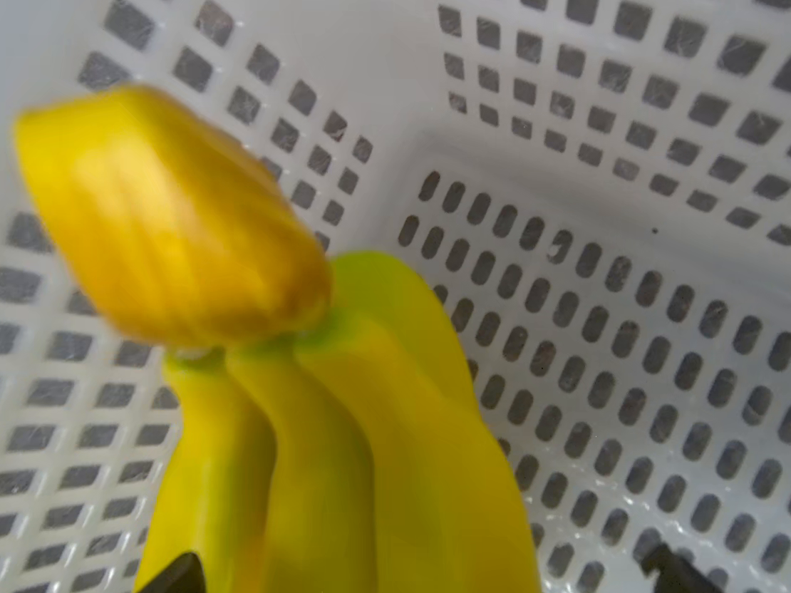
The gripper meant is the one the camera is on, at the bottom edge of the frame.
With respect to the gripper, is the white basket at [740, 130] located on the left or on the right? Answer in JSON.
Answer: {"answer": "right"}
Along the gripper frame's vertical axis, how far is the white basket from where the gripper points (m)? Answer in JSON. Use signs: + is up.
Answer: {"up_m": 0.073}
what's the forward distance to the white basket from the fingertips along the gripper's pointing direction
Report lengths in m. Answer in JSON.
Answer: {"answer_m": 0.040}
